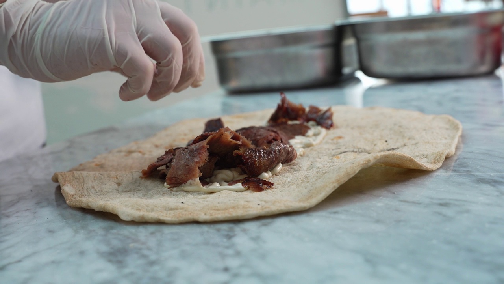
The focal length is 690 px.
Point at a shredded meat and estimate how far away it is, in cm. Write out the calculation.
Location: (239, 147)
Edge pixels: (143, 176), (330, 118)
Apparent size = √((330 - 143)² + (176 - 118)²) = 196 px
Actual size ≈ 14.4 cm
Depth = focal length · actual size / apparent size = 690 · 14.4 / 196 = 50.7 cm
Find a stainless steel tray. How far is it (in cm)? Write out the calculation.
Location: (284, 58)
Edge pixels: (216, 62), (356, 53)
Apparent size = √((356 - 216)² + (62 - 53)²) = 140 px
Actual size ≈ 19.6 cm
Depth = focal length · actual size / apparent size = 690 · 19.6 / 140 = 96.6 cm
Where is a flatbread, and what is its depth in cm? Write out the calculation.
Location: (291, 182)
Edge pixels: (64, 197), (460, 133)
Apparent size = √((460 - 64)² + (197 - 133)²) = 401 px
Actual size ≈ 30.1 cm
Depth = focal length · actual size / apparent size = 690 · 30.1 / 401 = 51.8 cm
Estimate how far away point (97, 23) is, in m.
0.518
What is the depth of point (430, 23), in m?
0.887
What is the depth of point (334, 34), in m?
0.989
